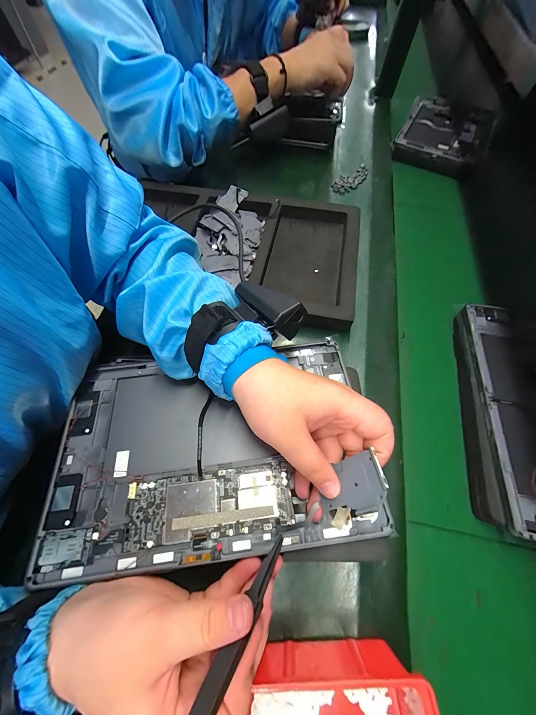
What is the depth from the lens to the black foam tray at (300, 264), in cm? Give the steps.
Edge pixels: (307, 201), (307, 324)
Real size parallel to the image plane ≈ 17.6 cm
Size in the image = 324 − 201 = 123 px
Focal length ≈ 260 px
Distance = focal length × real size / size in the image = 260 × 17.6 / 123 = 37.2 cm
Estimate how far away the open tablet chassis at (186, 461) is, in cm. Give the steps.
Edge pixels: (30, 556), (394, 523)
Real size parallel to the image plane ≈ 31.9 cm
Size in the image = √((394 − 30)² + (556 − 523)²) = 365 px
Distance = focal length × real size / size in the image = 260 × 31.9 / 365 = 22.7 cm
